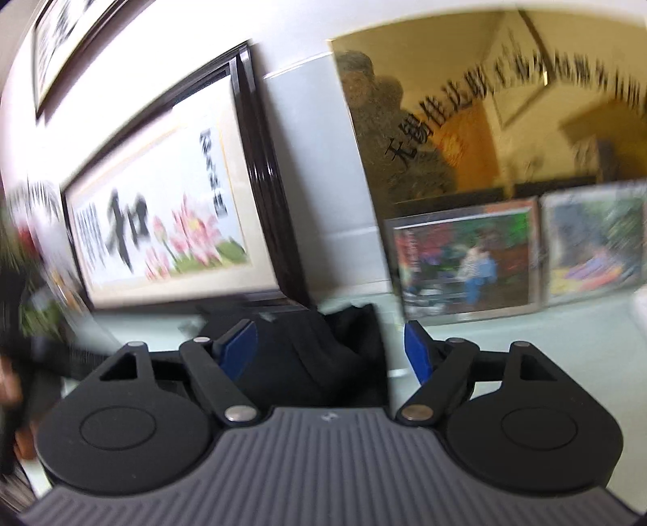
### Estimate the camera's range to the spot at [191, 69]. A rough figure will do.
Estimated at 47 cm.

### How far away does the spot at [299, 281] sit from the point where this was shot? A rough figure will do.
Roughly 49 cm.

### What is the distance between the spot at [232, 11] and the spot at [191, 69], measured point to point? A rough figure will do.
It's about 14 cm.

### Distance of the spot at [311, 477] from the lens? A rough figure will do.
I'd say 4 cm.

